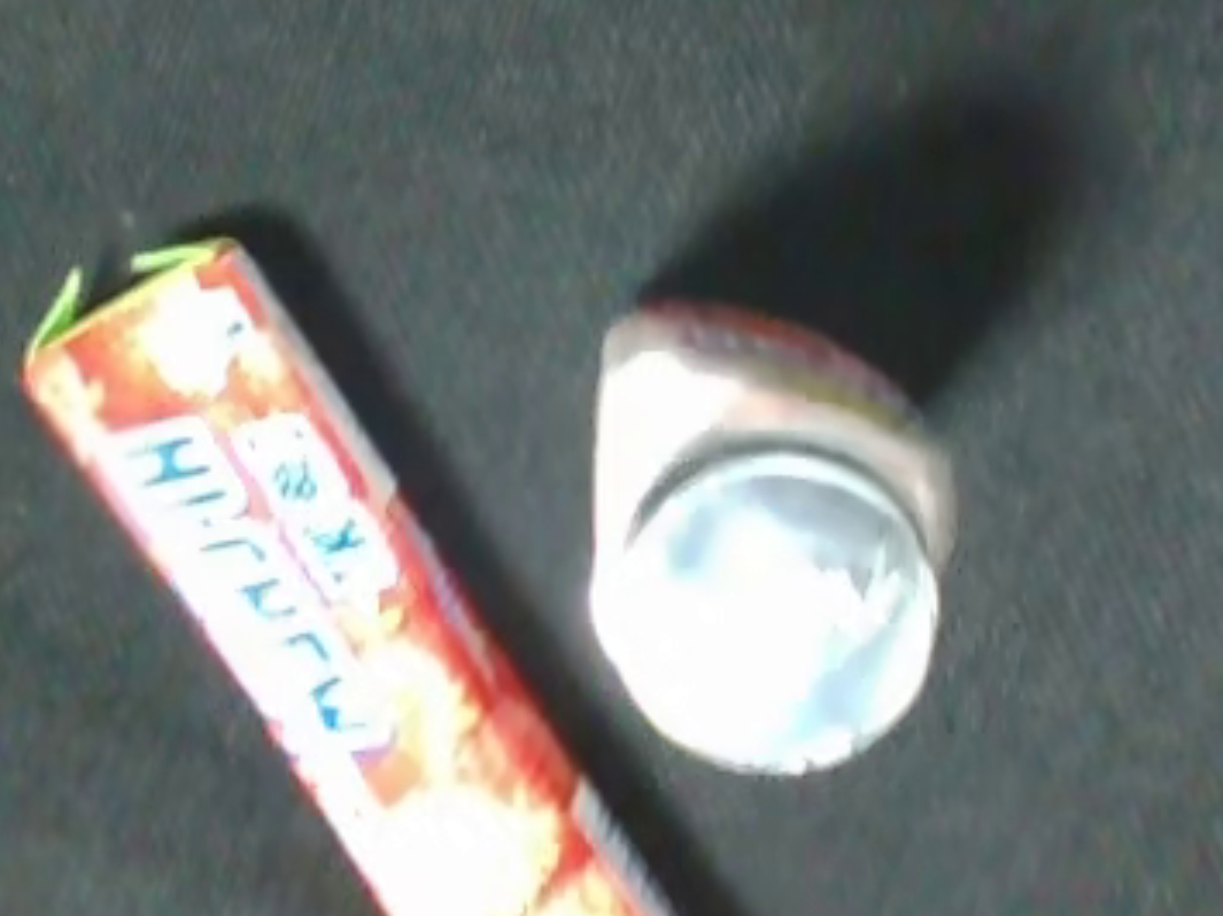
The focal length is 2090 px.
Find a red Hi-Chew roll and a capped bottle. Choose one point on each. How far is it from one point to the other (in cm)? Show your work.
Red Hi-Chew roll: pixel (387, 728), depth ≈ 26.7 cm
Capped bottle: pixel (766, 573), depth ≈ 19.6 cm
Difference in the image plane ≈ 5.0 cm
Depth difference = 26.7 − 19.6 = 7.1 cm
Straight-line distance = √(difference in the image plane² + depth difference²) = √(5.0² + 7.1²) = 8.7 cm
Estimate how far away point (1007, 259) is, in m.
0.273
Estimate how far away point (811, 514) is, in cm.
19.5
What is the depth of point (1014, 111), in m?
0.270
